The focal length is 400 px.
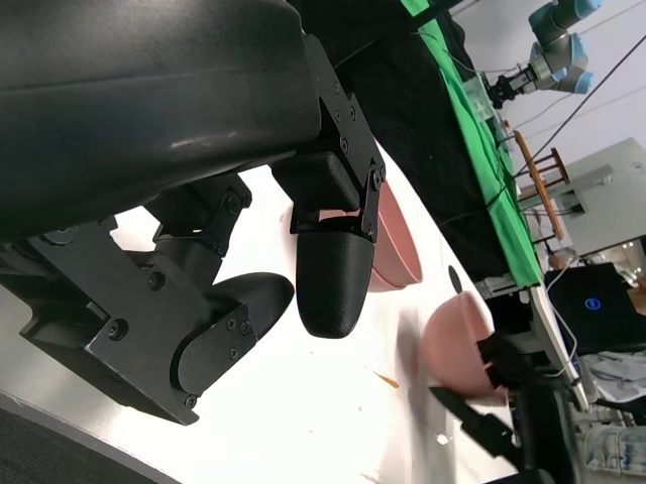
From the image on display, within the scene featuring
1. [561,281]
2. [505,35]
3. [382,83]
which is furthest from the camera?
[505,35]

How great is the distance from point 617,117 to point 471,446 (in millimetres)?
2261

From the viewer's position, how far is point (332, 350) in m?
0.322

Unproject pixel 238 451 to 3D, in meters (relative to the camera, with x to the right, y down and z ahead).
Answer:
(-0.048, 0.111, 0.211)

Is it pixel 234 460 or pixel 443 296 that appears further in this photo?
pixel 443 296

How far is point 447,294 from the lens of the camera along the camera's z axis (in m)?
0.655

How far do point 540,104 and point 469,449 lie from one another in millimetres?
1938

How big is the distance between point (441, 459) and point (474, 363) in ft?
0.413

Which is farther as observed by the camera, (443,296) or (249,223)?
(443,296)

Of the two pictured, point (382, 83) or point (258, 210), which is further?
point (382, 83)

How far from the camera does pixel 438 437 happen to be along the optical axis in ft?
1.394

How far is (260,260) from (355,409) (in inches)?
5.62

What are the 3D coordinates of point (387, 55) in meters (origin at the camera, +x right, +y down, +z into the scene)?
(0.144, -0.459, 0.980)

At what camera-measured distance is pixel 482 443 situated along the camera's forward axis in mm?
353

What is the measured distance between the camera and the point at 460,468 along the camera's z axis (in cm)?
44.2

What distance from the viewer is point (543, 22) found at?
127.5 cm

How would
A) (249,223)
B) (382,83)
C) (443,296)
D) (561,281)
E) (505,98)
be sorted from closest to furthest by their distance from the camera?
1. (249,223)
2. (443,296)
3. (382,83)
4. (505,98)
5. (561,281)

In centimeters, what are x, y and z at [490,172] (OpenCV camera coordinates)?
(41.4, -17.8, 102.3)

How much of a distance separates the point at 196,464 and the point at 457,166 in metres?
0.968

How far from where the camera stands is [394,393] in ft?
1.247

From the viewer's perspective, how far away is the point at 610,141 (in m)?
2.146

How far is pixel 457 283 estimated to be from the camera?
29.05 inches

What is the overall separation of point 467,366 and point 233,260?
24.1 centimetres
